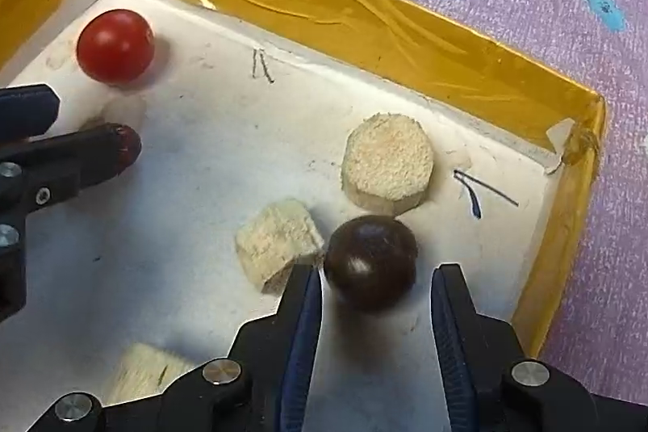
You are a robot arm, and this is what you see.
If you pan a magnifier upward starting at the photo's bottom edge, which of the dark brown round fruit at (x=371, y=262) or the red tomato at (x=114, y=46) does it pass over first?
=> The dark brown round fruit.
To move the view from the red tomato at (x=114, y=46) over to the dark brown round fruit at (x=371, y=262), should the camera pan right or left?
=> Right.
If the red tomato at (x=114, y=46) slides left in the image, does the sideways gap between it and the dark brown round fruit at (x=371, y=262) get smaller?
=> No.
